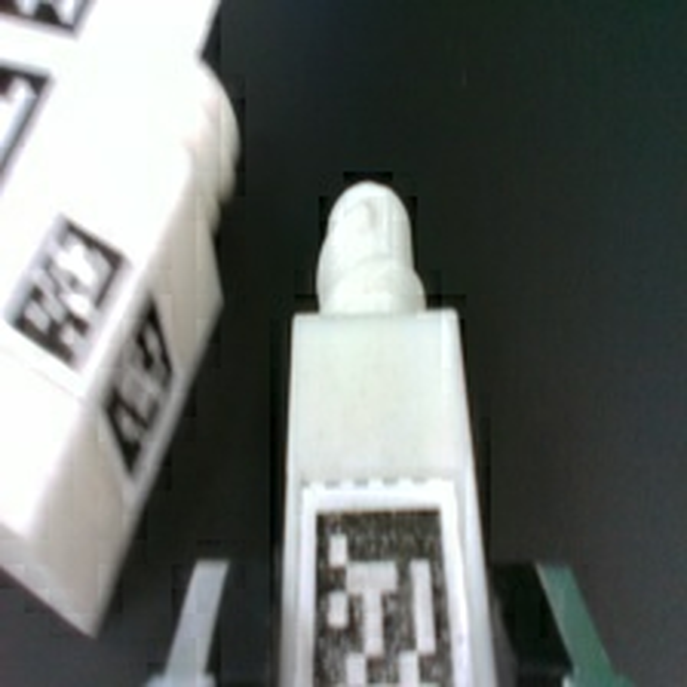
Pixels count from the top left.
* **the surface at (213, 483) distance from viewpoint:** 0.13 m.
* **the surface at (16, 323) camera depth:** 0.10 m.
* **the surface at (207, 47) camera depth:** 0.19 m.
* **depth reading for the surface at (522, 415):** 0.13 m.
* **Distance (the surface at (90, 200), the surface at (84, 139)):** 0.06 m.
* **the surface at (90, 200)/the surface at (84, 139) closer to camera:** The surface at (90, 200).
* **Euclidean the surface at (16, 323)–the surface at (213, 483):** 0.05 m.
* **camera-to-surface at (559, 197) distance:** 0.16 m.
